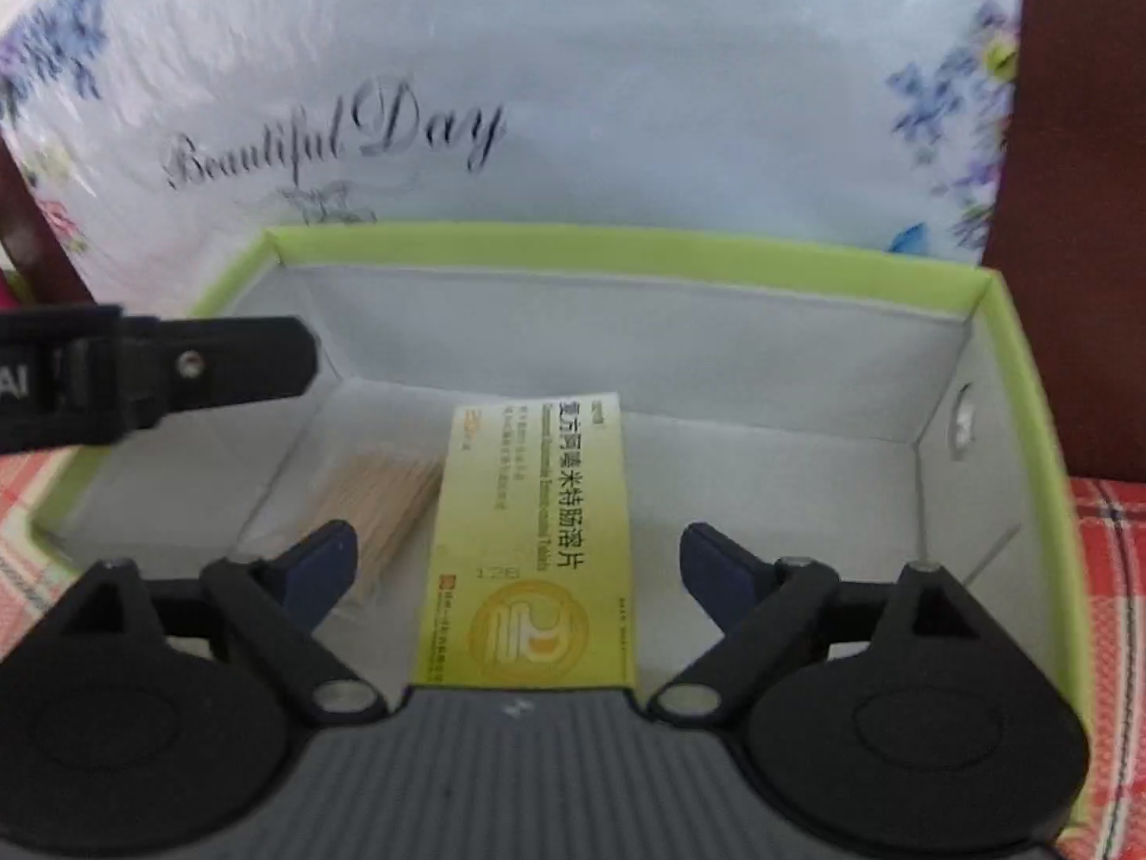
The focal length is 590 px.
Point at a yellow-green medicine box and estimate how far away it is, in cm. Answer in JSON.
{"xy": [533, 552], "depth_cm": 18.0}
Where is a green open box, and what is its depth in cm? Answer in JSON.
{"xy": [1020, 379], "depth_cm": 11.3}
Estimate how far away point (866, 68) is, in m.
0.118
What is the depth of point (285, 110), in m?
0.185
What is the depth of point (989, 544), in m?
0.117
